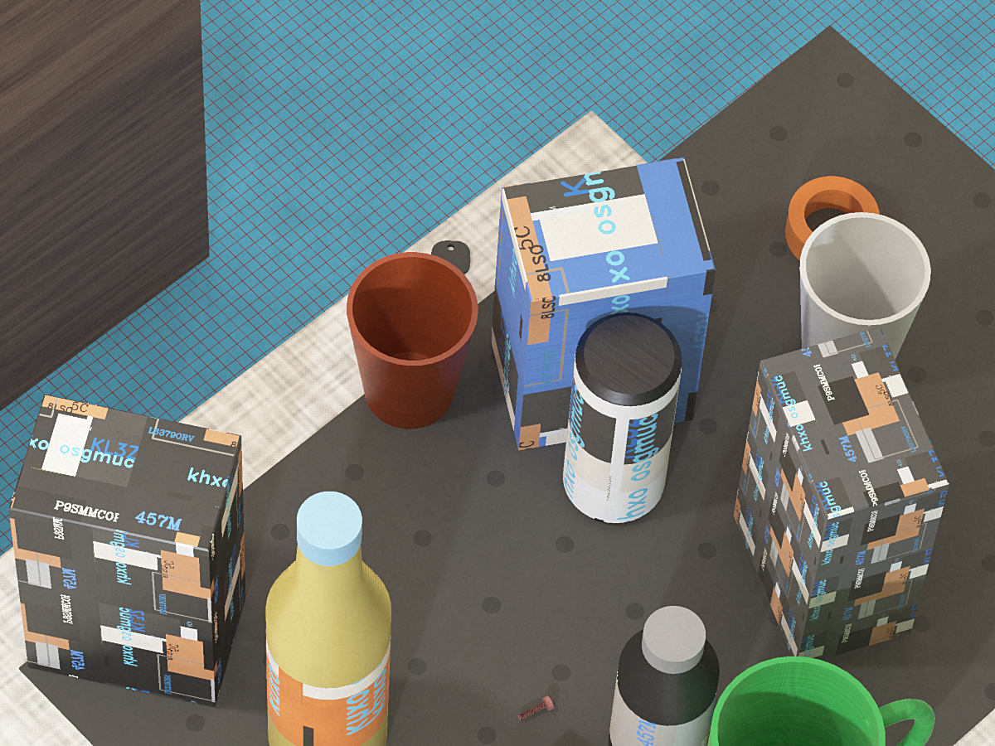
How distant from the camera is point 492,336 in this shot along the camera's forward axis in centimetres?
241.9

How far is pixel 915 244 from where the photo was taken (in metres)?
2.357

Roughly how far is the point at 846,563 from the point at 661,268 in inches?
6.78

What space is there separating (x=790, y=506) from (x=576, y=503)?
5.98 inches

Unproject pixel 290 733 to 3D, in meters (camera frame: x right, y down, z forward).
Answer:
(-0.102, 0.177, 2.258)

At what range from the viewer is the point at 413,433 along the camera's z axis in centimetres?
240.1

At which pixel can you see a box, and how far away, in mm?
(839, 495), 2205 mm

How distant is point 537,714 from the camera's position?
7.625 feet

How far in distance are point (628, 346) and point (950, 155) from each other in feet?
0.997

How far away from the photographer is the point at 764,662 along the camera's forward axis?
222.5cm

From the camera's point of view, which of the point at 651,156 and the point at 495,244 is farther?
the point at 651,156

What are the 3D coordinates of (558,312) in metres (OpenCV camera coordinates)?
(0.030, -0.030, 2.278)

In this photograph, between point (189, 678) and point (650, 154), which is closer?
point (189, 678)

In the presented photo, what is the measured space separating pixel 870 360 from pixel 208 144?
104.6 centimetres

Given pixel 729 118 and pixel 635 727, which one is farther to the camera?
pixel 729 118

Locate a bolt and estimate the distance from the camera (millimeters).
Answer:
[537,708], 2320 millimeters

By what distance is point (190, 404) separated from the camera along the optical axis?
3.102 m

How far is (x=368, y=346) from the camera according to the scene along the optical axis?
7.636 ft

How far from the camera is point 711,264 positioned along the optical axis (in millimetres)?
2277
